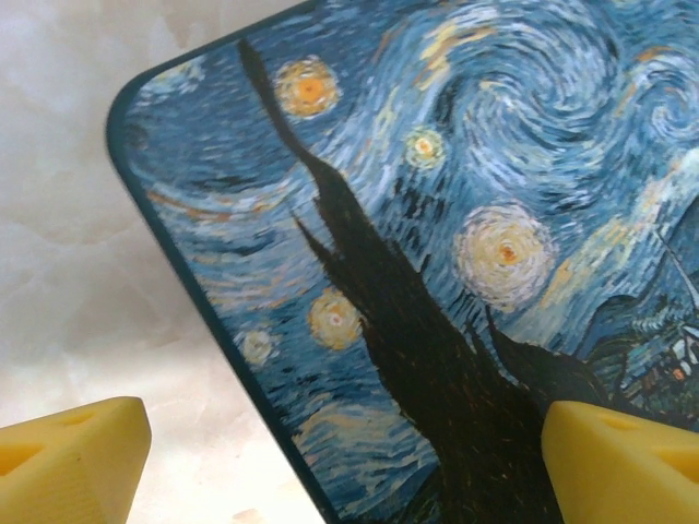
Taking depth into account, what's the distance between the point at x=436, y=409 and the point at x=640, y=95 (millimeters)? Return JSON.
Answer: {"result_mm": 86}
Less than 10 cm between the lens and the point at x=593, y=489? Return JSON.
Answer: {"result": true}
